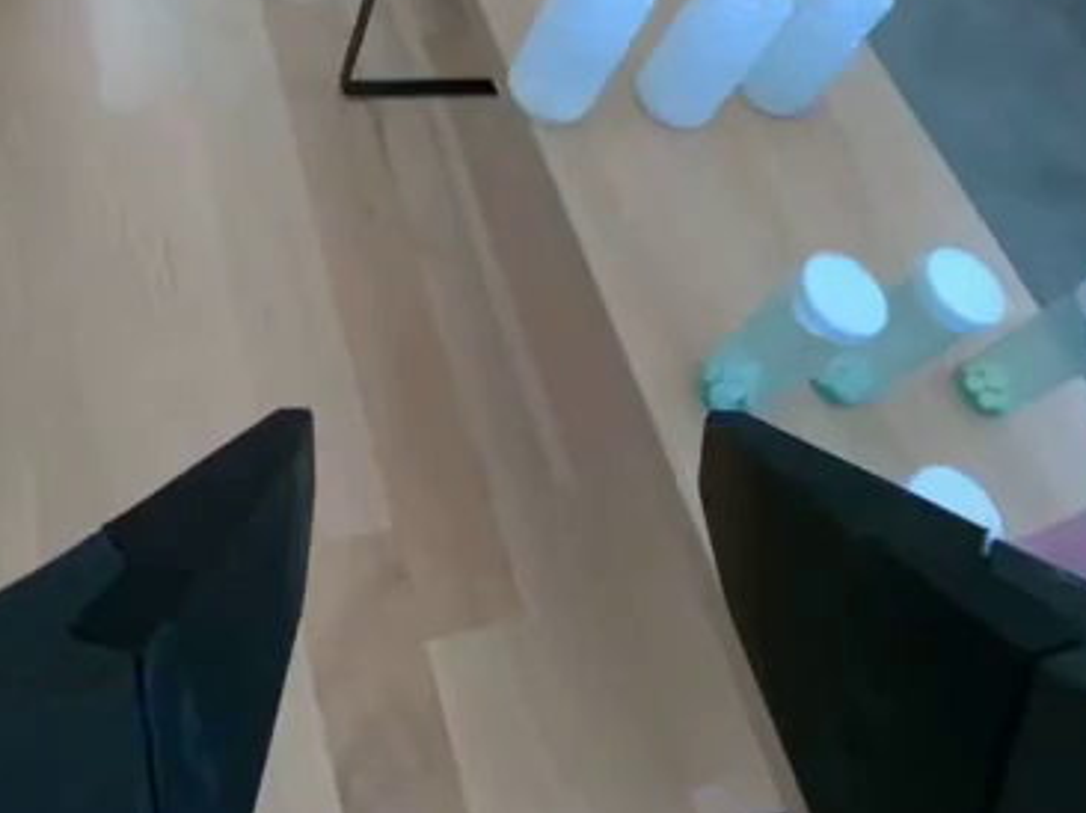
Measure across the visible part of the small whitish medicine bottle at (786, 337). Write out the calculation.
Physical span: about 2.2 cm
Edges: (760, 310), (816, 367)
Apparent span = sqrt((816 - 760)^2 + (367 - 310)^2) = 80 px
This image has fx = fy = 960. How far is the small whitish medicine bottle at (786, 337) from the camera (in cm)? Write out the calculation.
Distance = focal length * physical span / apparent span = 960 * 2.2 / 80 = 26.4 cm
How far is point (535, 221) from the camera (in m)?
0.531
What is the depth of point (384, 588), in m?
0.397
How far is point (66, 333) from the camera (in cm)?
41.8
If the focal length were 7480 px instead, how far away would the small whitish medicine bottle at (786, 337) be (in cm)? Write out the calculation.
Distance = focal length * physical span / apparent span = 7480 * 2.2 / 80 = 205.7 cm
